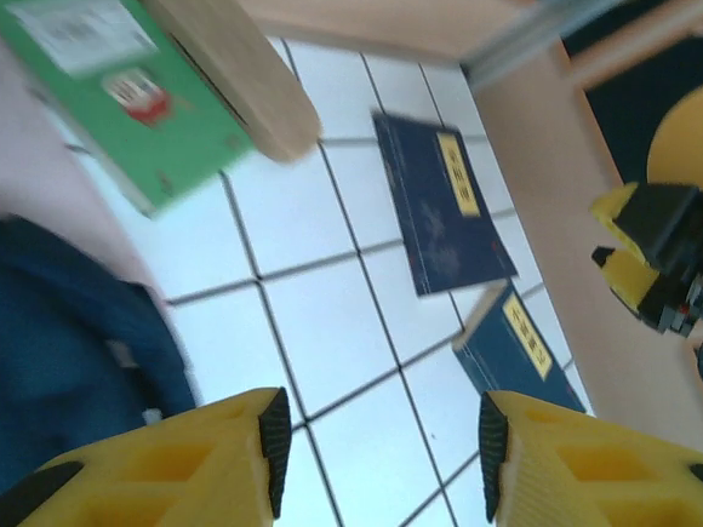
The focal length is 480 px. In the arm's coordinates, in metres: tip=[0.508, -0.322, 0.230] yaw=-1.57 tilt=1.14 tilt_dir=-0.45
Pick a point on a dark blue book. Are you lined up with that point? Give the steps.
Dark blue book: pixel (453, 245)
Going straight down, the gripper lands at: (83, 461)
Gap right in the picture ~ 0.274 m
Gap up in the picture ~ 0.206 m
Picture right, in the arm's axes = (cos(yaw), sin(yaw)) = (cos(-1.57), sin(-1.57)) = (0.001, -1.000)
Picture up, in the arm's axes = (-sin(yaw), cos(yaw)) = (1.000, 0.001)
Move = gap right * picture right + gap up * picture up = 0.274 * (0.001, -1.000) + 0.206 * (1.000, 0.001) = (0.206, -0.274) m
Target = tip + move = (0.508, -0.322) + (0.206, -0.274) = (0.714, -0.596) m
Length of the move = sqrt(0.206**2 + (-0.274)**2) = 0.343 m
Lined up (within 0.02 m)? 0.343 >= 0.02, so no
